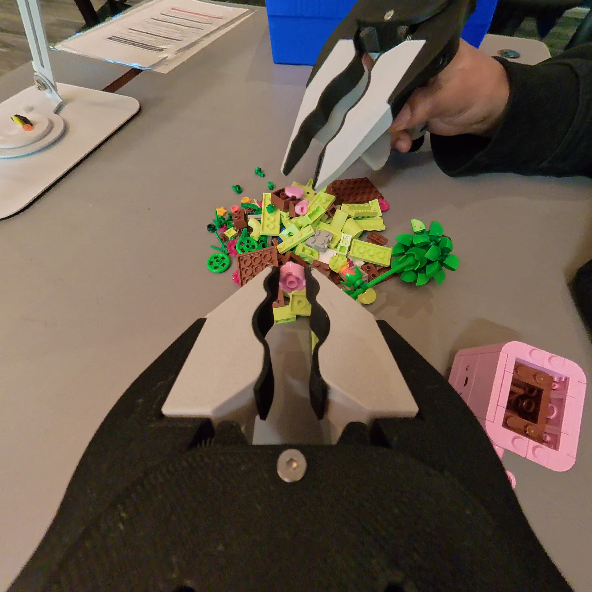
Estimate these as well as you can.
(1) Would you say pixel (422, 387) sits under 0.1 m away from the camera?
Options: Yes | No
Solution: Yes
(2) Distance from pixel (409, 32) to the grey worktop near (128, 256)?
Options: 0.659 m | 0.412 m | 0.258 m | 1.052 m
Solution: 0.258 m
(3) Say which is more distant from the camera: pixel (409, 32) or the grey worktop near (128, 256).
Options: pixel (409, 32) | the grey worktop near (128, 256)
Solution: the grey worktop near (128, 256)
